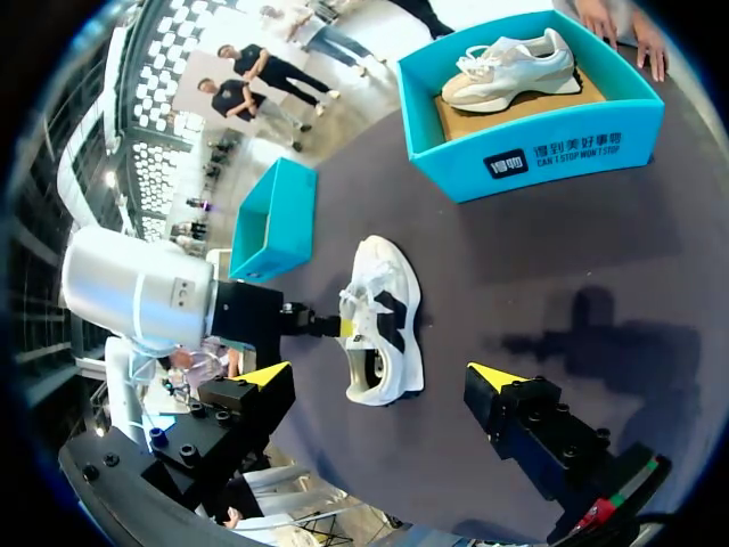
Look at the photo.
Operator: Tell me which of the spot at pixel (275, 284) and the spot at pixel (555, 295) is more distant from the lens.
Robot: The spot at pixel (275, 284).
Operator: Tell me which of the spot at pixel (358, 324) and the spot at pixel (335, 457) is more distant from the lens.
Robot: The spot at pixel (335, 457).
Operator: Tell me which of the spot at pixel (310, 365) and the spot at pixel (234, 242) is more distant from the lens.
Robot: The spot at pixel (234, 242).
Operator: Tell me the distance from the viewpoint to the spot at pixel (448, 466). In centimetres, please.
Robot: Around 30.9 cm.
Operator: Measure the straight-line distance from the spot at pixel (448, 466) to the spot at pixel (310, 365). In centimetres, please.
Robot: Around 41.6 cm.
